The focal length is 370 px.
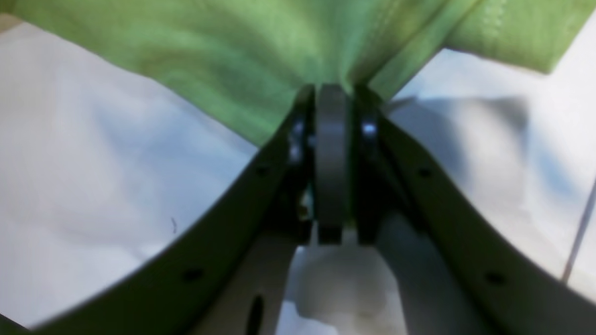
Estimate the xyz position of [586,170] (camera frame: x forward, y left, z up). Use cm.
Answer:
(8.6, -7.4, -0.1)

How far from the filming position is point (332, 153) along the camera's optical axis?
0.289ft

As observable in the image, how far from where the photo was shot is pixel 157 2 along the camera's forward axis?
118mm

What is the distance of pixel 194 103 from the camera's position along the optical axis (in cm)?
12.5

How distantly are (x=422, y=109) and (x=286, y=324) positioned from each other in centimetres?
10.0

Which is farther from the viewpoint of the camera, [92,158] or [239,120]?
[92,158]

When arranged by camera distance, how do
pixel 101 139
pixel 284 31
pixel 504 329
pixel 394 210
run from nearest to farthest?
pixel 504 329
pixel 394 210
pixel 284 31
pixel 101 139

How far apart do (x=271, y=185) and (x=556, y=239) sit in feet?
0.263

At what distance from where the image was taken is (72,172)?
0.173 meters

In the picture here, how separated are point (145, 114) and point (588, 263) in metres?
0.153

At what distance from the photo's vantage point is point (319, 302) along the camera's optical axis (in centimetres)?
13.8

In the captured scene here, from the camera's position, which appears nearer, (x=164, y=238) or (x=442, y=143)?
(x=442, y=143)

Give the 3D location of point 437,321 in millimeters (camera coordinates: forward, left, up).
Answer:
(66, -25, -28)

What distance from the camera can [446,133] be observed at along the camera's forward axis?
99mm

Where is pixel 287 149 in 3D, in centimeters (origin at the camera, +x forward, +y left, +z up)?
(9.0, 0.2, 0.4)

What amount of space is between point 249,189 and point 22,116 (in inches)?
5.80

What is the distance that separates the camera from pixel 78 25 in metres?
0.134

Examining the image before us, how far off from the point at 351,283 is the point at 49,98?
0.144 metres

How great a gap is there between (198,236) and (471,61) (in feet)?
0.250

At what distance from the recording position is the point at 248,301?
0.068 metres

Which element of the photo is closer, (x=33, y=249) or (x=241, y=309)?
(x=241, y=309)

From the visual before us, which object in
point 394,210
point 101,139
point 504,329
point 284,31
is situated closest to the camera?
point 504,329

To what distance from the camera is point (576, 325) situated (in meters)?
0.046
